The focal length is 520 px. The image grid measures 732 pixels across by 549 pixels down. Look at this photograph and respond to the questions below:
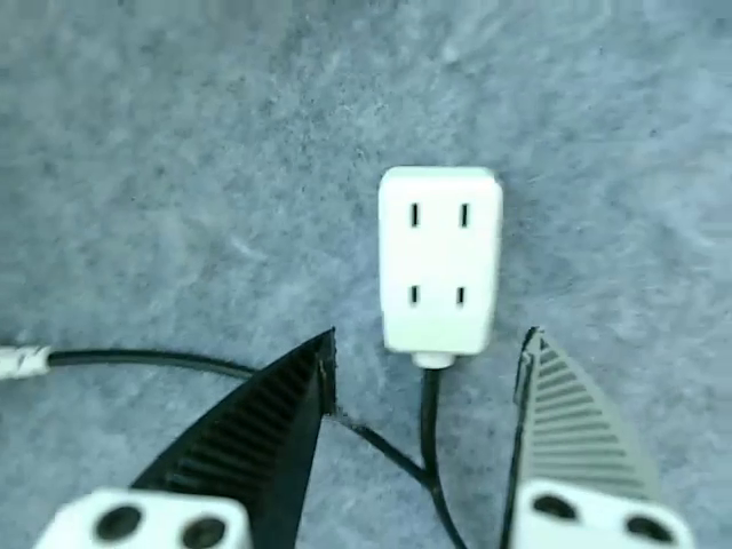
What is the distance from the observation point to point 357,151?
142 millimetres

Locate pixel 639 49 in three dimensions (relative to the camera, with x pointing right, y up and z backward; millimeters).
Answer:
(68, 55, -128)

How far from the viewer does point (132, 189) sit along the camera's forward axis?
152 millimetres

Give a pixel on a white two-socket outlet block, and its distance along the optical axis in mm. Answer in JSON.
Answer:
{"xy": [442, 261], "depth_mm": 132}

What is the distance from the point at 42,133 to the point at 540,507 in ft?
0.517

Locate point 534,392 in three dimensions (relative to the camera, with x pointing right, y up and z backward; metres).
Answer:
(0.033, -0.023, -0.102)

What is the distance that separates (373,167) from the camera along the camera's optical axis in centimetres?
14.3

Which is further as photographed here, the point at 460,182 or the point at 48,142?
the point at 48,142

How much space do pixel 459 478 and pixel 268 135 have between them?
12.7cm

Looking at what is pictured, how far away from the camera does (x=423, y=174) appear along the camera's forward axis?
130mm

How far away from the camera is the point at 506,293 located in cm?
15.3

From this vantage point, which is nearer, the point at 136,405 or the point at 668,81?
the point at 668,81

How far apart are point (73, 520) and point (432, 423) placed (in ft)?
0.368

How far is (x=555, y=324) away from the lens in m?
0.155

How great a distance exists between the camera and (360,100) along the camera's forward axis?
5.41 inches

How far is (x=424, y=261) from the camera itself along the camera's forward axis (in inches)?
5.21

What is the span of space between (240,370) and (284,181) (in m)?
0.063
